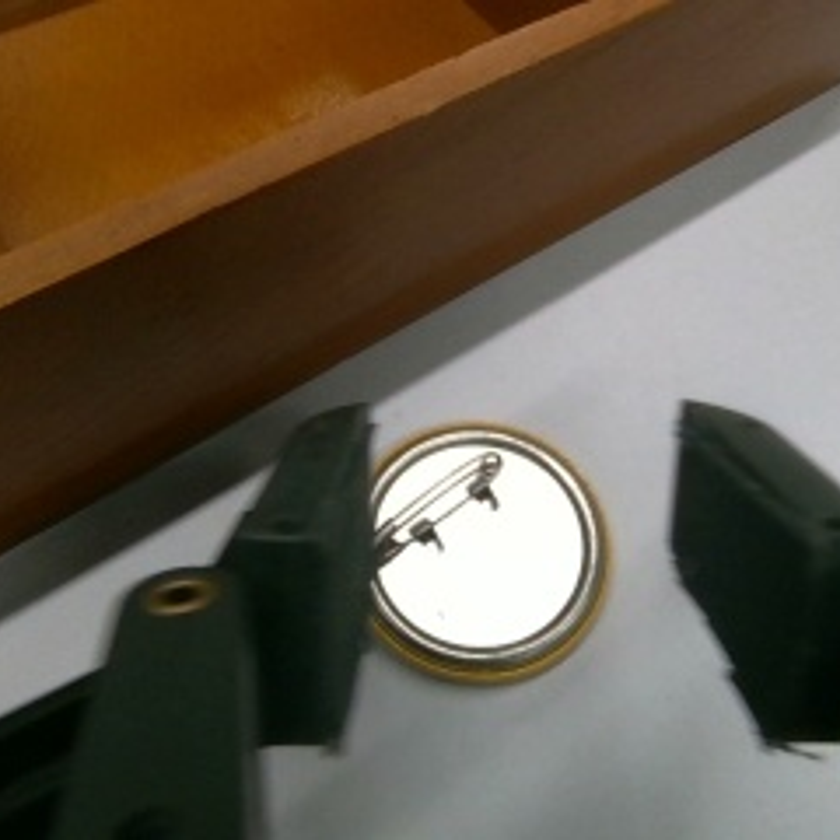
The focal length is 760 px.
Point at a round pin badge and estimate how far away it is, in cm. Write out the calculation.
Location: (488, 537)
Endpoints: (490, 428), (490, 680)
Size in pixels = 680 - 428 = 252 px
Physical size ≈ 4.3 cm
Distance from the camera = focal length × physical size / size in pixels = 760 × 4.3 / 252 = 13.0 cm
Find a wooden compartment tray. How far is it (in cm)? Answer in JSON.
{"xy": [173, 152], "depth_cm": 16.1}
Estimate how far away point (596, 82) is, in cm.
12.2
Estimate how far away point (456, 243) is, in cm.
13.5
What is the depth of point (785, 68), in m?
0.160
